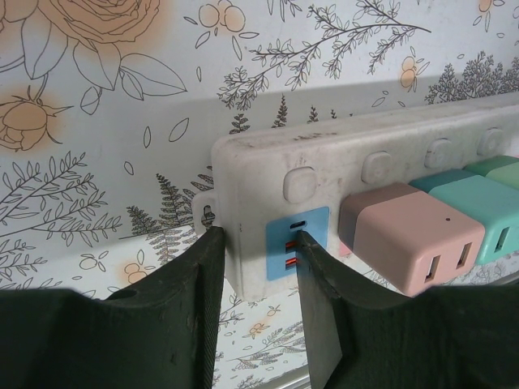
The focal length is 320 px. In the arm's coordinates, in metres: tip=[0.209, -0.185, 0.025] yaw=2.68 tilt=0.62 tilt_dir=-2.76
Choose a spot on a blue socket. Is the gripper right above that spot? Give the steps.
Blue socket: at (297, 220)
Spot straight below the gripper: (259, 235)
Offset right in the image ≈ 0.014 m
Offset up in the image ≈ 0.009 m
Image right, in the arm's axes = (cos(yaw), sin(yaw)) = (cos(2.68), sin(2.68)) = (-0.895, 0.445)
Image up, in the arm's axes = (-sin(yaw), cos(yaw)) = (-0.445, -0.895)
Move = offset right × image right + offset up × image up = 0.014 × (-0.895, 0.445) + 0.009 × (-0.445, -0.895) = (-0.017, -0.002) m
Goal = tip + move = (0.209, -0.185) + (-0.017, -0.002) = (0.192, -0.187) m
Length of the move = √((-0.017)² + (-0.002)²) = 0.017 m
Lined up (within 0.02 m)? 0.017 < 0.02, so yes
